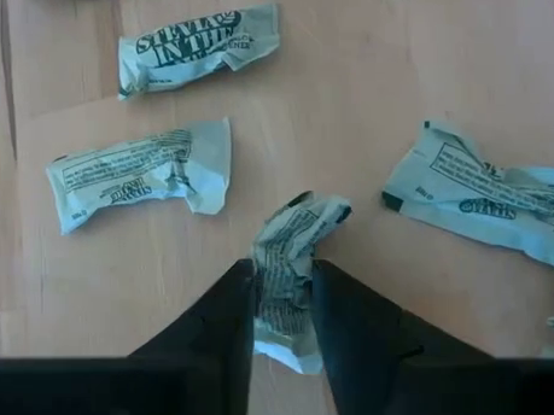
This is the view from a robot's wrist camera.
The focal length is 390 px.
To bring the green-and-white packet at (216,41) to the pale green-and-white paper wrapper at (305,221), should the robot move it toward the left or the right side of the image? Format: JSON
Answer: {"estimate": "right"}
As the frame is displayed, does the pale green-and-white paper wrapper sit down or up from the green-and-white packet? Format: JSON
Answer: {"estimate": "down"}
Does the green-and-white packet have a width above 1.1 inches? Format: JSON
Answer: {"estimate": false}
